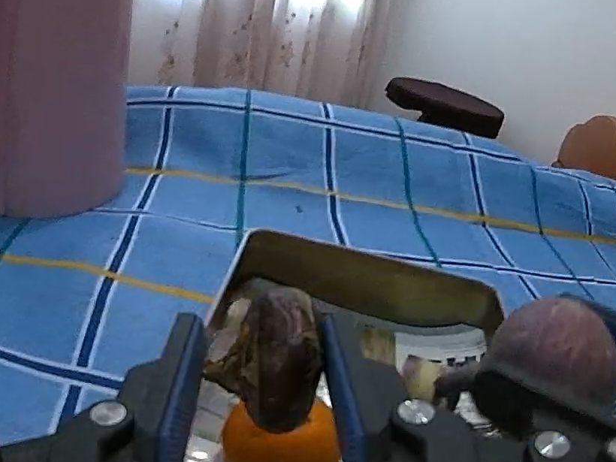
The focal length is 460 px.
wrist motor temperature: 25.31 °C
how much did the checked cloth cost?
can't tell from a photo
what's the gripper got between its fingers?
it's holding a dark brown, wrinkled-looking thing.
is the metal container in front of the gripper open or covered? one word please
open
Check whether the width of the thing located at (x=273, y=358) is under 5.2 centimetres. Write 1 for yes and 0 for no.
1
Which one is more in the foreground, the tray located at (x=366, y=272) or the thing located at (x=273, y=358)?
The thing located at (x=273, y=358)
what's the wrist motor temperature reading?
the wrist motor reads 25.31 °c.
